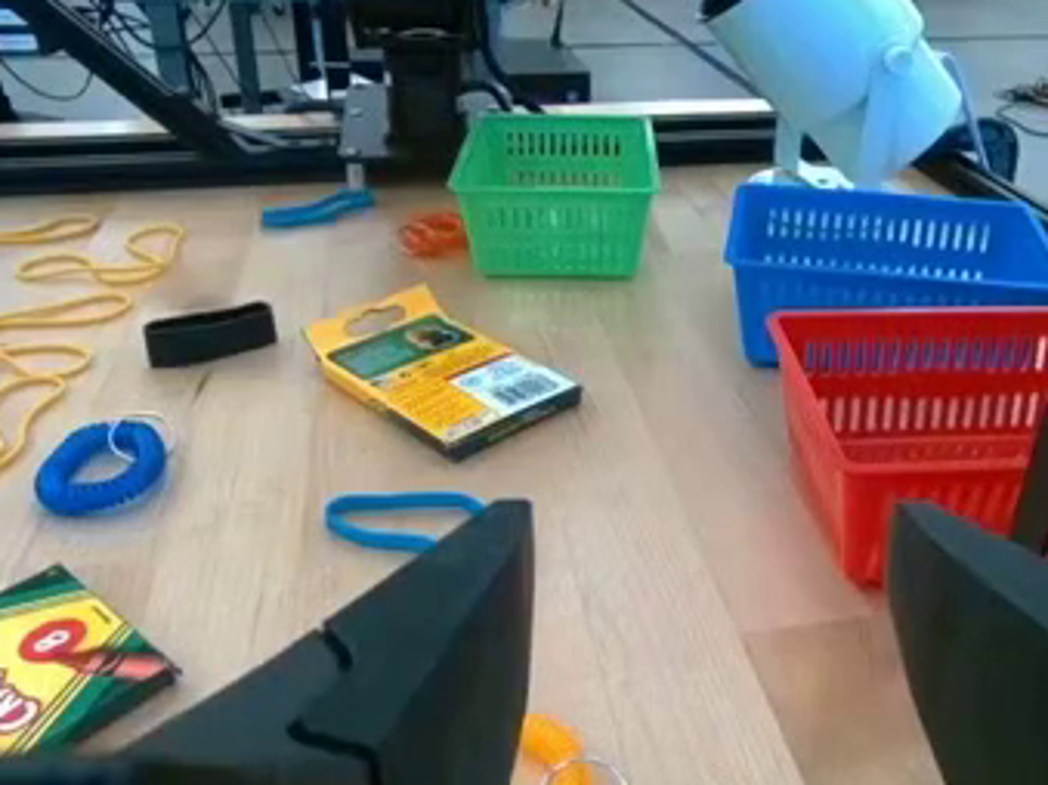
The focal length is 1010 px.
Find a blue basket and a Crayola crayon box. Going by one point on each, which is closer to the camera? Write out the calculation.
Blue basket: at (830, 273), depth ≈ 47.8 cm
Crayola crayon box: at (32, 669), depth ≈ 29.0 cm
Compare the depths: 29.0 < 47.8
Answer: Crayola crayon box
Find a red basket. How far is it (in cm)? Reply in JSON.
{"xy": [919, 384], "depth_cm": 41.5}
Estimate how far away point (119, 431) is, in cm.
40.4
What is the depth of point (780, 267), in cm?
47.8
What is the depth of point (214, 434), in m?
0.419
